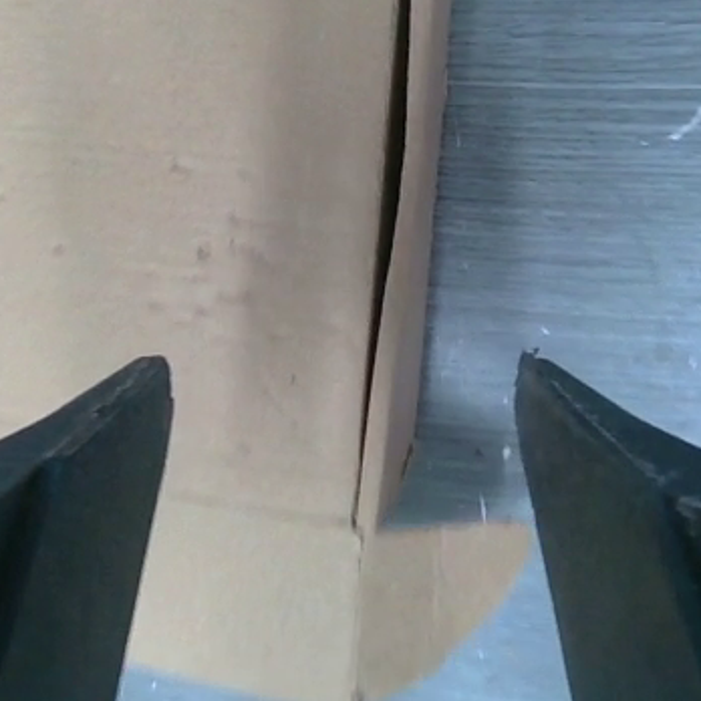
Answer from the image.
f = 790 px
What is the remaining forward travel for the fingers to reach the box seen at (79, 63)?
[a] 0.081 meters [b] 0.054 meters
a

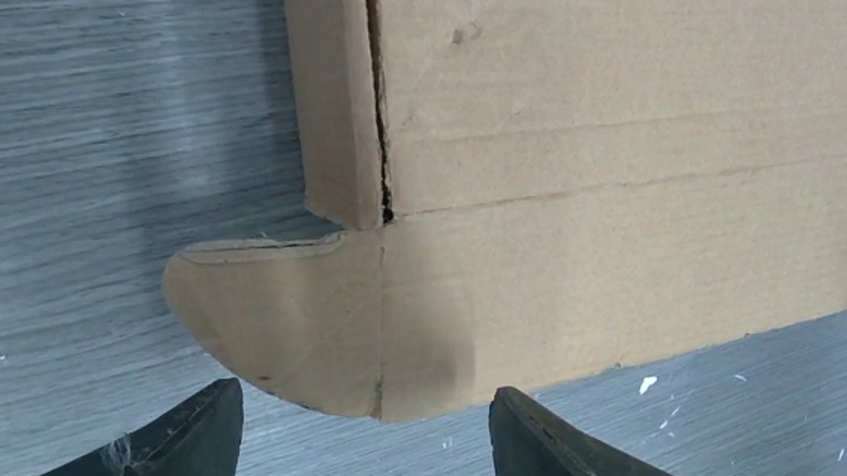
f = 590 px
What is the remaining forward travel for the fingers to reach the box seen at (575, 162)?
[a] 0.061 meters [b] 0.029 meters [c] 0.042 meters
c

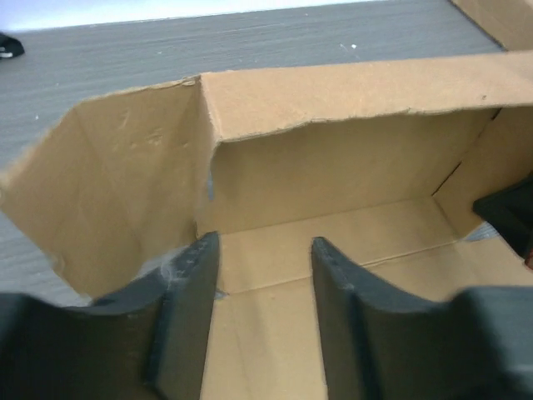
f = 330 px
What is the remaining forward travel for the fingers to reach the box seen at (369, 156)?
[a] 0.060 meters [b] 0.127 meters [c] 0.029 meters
b

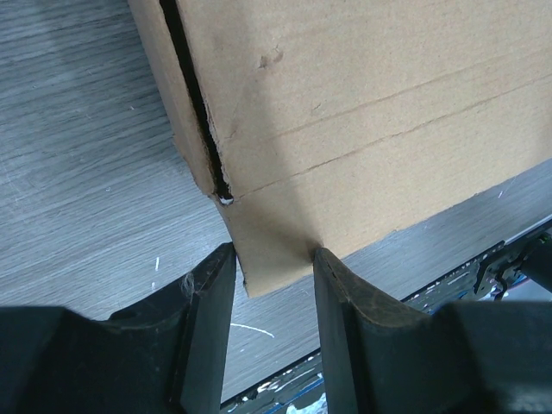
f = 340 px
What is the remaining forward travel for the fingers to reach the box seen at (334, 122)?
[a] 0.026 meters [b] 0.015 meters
b

